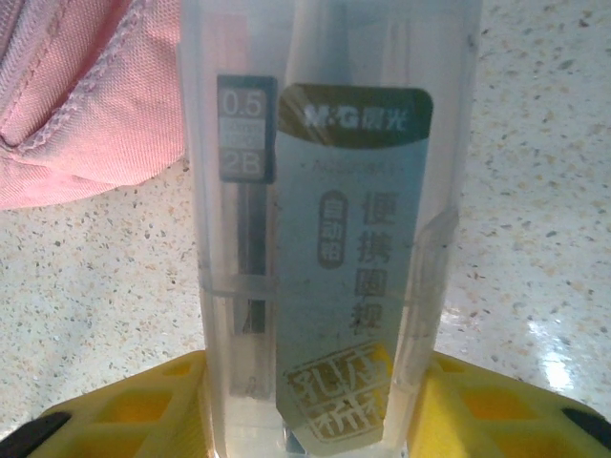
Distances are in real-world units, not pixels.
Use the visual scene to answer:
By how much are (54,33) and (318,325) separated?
0.365ft

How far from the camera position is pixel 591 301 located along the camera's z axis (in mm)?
139

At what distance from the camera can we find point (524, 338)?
14.9cm

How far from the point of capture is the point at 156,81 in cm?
10.4

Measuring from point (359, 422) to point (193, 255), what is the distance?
13.0cm

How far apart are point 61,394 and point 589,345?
0.956 ft

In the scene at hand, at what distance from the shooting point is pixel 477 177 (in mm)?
141

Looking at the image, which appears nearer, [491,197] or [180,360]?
[180,360]

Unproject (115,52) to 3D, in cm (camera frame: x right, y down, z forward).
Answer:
(-5.1, -4.8, 9.9)

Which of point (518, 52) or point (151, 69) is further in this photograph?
point (518, 52)

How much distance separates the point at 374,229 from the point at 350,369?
0.029m

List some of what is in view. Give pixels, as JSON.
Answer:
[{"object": "clear plastic case", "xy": [320, 239]}]

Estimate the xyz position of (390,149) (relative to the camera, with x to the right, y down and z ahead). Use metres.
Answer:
(0.014, -0.014, 0.060)

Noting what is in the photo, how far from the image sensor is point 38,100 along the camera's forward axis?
114 millimetres

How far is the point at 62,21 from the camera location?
10.5cm

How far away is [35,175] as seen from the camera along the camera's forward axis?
137 mm

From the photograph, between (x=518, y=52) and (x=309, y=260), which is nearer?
(x=309, y=260)

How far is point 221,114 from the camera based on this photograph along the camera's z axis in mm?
61
